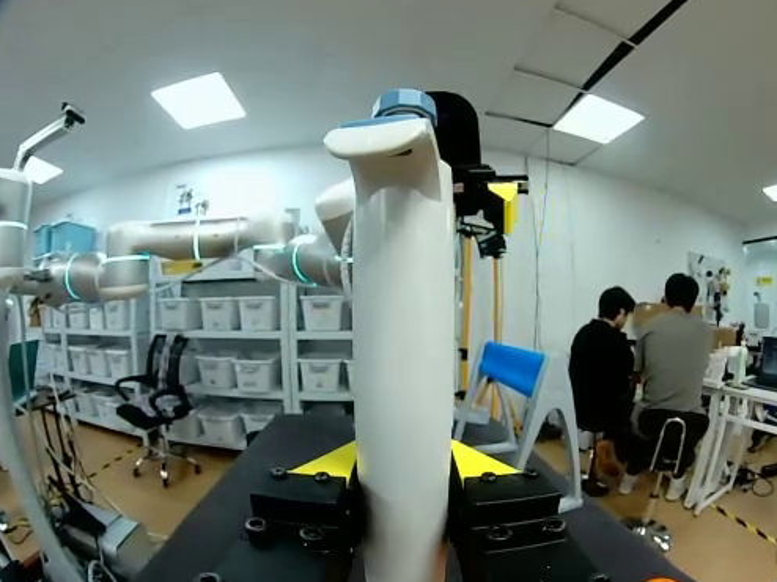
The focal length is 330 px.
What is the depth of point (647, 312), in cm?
268.1
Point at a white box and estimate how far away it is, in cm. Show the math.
Pixel: (323, 310)
Edge pixels: (302, 313), (342, 313)
Span in pixels = 342 − 302 = 40 px
Physical span ≈ 26.6 cm
Depth = focal length × physical span / span in pixels = 330 × 26.6 / 40 = 219.4 cm
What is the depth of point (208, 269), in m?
2.076
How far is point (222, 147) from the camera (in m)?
2.383
